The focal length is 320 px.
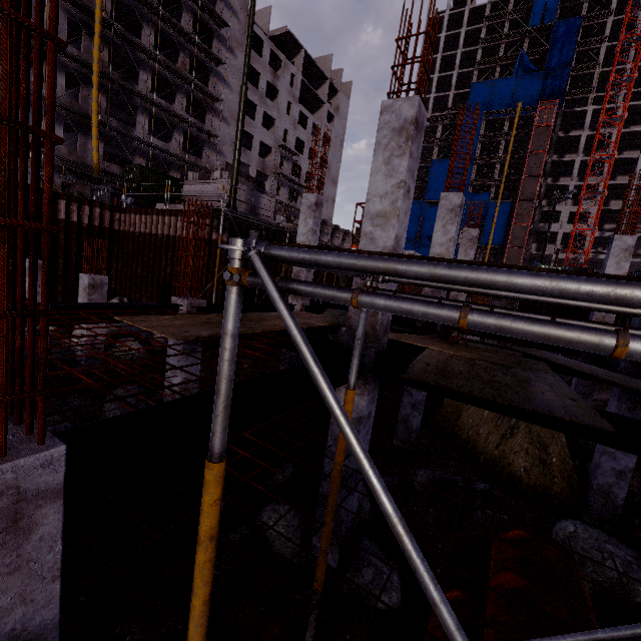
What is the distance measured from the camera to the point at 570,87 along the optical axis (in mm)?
60406

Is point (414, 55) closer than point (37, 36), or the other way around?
point (37, 36)

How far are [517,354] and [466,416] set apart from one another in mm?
6231

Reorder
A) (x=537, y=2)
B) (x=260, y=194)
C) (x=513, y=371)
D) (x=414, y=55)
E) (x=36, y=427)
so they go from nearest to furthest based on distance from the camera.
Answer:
1. (x=36, y=427)
2. (x=414, y=55)
3. (x=513, y=371)
4. (x=260, y=194)
5. (x=537, y=2)

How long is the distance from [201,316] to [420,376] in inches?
173

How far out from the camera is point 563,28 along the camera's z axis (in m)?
56.0

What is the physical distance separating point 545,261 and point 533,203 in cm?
1188

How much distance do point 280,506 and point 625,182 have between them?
71534 mm

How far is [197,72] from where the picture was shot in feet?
129

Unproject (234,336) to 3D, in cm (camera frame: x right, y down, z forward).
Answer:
(-39, 7, 144)

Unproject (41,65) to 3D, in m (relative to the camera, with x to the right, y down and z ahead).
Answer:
(-1.29, -1.18, 1.48)

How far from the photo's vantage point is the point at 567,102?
192 ft

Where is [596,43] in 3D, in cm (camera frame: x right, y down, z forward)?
(4738, -4755, 5503)

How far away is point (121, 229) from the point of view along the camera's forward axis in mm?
17766

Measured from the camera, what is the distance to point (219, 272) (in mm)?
14328

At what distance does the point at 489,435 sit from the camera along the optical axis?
11.0 m

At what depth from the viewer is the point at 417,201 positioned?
66.1 meters

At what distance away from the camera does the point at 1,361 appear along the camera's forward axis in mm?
1452

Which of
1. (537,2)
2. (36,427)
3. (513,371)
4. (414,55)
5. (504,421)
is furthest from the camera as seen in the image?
(537,2)

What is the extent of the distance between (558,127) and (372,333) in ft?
236

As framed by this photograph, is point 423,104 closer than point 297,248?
No

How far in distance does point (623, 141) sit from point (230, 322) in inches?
3131

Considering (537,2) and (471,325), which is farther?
(537,2)
